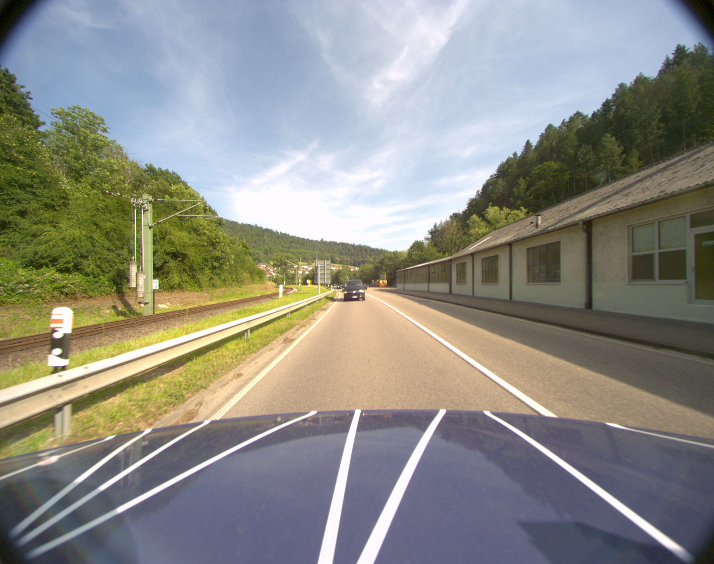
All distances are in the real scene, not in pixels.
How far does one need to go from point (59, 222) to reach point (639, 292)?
3495 centimetres

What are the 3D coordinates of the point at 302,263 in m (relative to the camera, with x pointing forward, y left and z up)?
(58.82, 13.25, 4.93)

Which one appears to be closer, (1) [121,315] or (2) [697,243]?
(2) [697,243]

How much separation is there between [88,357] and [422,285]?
33428 mm

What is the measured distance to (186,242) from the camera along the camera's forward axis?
84.7ft

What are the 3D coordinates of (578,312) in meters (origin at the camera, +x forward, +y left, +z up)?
(10.45, -9.19, -1.18)

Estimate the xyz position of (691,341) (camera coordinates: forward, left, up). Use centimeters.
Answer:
(568, -756, -128)

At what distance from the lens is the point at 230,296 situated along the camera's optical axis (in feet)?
117

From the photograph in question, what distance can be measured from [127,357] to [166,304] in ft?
71.9

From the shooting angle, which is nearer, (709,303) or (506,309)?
(709,303)

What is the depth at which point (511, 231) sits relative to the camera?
20149 mm

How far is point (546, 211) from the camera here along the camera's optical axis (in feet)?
64.1

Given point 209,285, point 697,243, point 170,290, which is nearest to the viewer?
point 697,243

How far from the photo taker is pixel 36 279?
14.3 metres

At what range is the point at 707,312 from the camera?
6.80 m

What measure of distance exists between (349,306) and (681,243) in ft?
49.1

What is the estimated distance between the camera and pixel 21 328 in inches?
468

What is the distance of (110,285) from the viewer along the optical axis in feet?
66.7

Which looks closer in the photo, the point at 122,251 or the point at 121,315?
the point at 121,315

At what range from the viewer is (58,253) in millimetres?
18194

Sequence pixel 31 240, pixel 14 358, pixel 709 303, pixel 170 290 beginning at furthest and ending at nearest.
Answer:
pixel 170 290 > pixel 31 240 > pixel 709 303 > pixel 14 358

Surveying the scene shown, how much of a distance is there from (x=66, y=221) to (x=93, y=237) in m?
2.72

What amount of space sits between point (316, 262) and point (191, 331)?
27646 mm
